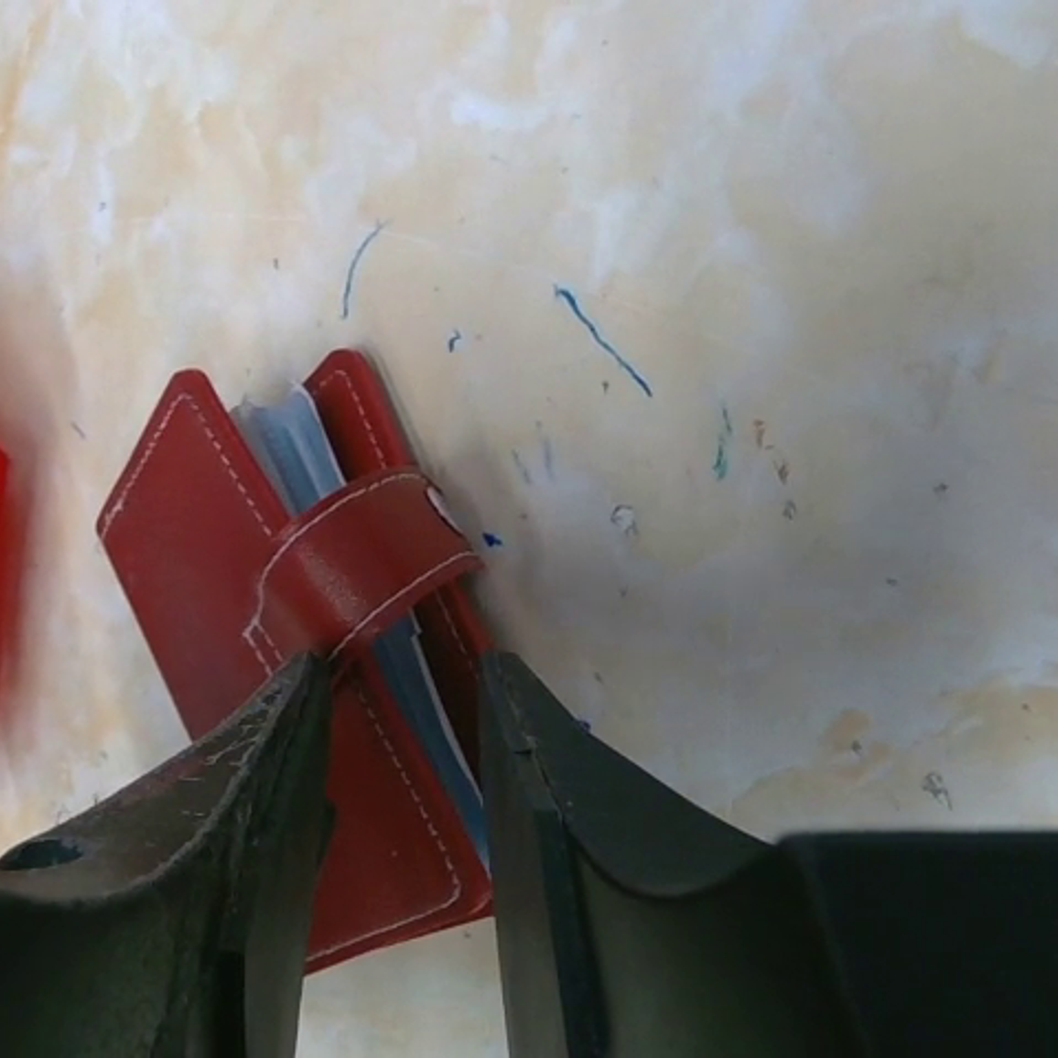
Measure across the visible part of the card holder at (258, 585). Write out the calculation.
Physical span ≈ 9.7 cm
Edges: (224, 406), (459, 921)
Span in the image = √((459 − 224)² + (921 − 406)²) = 566 px
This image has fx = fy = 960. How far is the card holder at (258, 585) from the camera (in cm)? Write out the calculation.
Distance = focal length × physical span / span in the image = 960 × 9.7 / 566 = 16.5 cm
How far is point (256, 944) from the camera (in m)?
0.084
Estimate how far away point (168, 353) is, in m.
0.221
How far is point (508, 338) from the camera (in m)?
0.161
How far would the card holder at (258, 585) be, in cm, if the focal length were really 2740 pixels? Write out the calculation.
Distance = focal length × physical span / span in the image = 2740 × 9.7 / 566 = 47.0 cm
